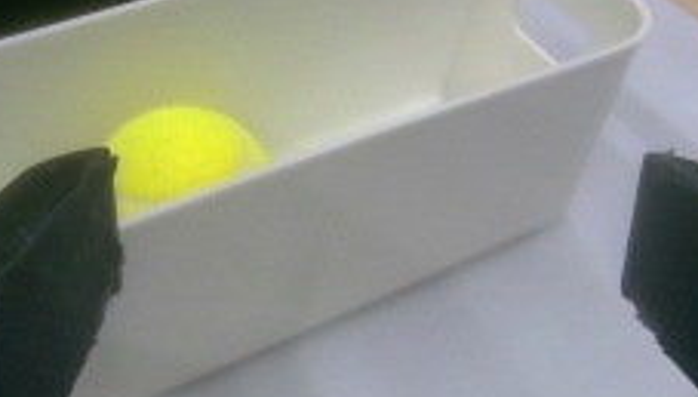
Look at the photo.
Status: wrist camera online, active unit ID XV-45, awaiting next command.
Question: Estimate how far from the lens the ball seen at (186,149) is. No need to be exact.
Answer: It's about 22 centimeters away.

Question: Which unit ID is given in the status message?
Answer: XV-45

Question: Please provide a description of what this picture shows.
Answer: The picture shows a yellow tennis ball inside a white bin on a pale surface, with the two dark fingers of a gripper visible at the left and right edges.

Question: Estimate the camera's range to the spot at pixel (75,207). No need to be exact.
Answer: Around 8 centimeters.

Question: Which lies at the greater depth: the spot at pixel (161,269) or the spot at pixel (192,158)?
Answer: I think the spot at pixel (192,158).

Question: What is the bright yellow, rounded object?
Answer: It is a tennis ball.

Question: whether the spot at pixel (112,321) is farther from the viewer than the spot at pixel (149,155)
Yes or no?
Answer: no

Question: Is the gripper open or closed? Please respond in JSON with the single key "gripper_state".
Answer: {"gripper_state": "open"}

